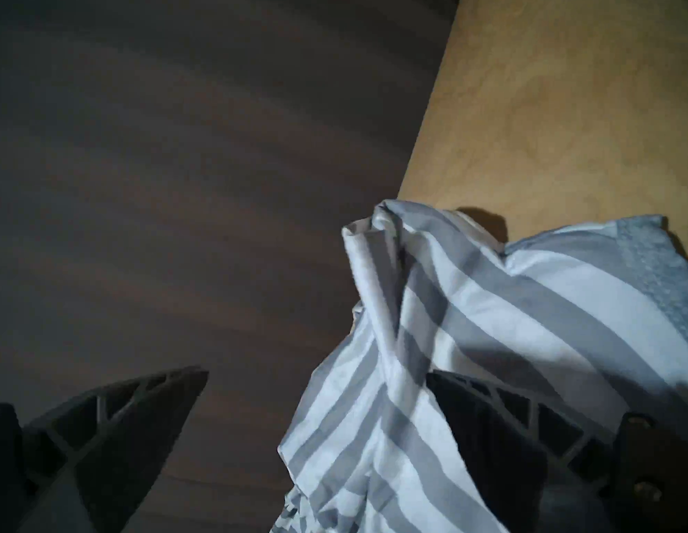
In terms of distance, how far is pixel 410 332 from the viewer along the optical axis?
0.571ft

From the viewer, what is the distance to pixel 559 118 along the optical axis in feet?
0.551

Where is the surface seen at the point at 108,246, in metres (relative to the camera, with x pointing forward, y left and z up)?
(0.666, 0.512, 0.046)

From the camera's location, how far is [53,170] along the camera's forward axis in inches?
23.67

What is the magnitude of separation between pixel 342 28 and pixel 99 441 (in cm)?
88.9

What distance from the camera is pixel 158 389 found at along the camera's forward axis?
7.9 centimetres

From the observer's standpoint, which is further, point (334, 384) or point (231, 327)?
point (231, 327)

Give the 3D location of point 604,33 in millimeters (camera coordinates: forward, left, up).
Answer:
(146, -136, 121)

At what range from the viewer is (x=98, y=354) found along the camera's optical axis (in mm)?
702

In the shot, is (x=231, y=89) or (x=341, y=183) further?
(x=341, y=183)

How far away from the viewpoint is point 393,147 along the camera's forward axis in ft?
2.696

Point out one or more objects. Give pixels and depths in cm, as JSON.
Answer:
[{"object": "bunched sleeve", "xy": [478, 320], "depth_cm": 16.2}]

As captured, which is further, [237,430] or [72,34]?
[237,430]

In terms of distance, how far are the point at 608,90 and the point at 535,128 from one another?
45mm

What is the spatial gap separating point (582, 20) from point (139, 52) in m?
0.784

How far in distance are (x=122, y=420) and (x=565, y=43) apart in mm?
261

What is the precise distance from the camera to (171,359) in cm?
76.1

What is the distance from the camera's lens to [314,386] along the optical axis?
0.251 meters
